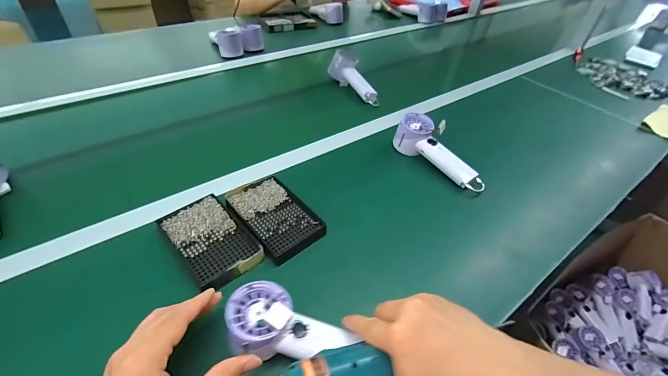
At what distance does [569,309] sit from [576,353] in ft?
0.52

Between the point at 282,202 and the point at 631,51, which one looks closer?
the point at 282,202

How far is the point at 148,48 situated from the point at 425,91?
4.421 ft

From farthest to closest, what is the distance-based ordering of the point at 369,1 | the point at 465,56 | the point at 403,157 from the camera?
the point at 465,56, the point at 369,1, the point at 403,157

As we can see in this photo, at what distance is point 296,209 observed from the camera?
497mm

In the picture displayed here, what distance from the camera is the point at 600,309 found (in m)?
1.01

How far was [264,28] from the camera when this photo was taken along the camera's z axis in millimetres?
1114

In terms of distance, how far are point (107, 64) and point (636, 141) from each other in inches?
59.17

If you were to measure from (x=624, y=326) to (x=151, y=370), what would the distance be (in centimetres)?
129.5

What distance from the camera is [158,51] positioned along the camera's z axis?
1.08 metres

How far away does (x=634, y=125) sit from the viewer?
79.9 cm

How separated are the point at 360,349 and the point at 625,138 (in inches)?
36.65

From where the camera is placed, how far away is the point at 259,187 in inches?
20.39

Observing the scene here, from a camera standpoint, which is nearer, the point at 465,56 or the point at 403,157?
the point at 403,157

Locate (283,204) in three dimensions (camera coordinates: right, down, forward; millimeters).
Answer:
(-79, 26, 502)

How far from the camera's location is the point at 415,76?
180.7 centimetres

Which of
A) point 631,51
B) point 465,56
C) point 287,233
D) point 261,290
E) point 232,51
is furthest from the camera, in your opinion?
point 465,56

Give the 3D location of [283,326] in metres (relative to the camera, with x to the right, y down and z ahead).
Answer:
(-0.050, 0.137, 0.320)

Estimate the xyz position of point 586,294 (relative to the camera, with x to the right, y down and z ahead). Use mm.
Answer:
(808, 339, 1032)

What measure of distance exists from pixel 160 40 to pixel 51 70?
0.33 metres

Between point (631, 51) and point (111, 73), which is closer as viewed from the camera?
point (111, 73)

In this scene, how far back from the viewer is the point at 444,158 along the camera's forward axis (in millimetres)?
588

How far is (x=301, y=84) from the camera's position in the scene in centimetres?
126.9
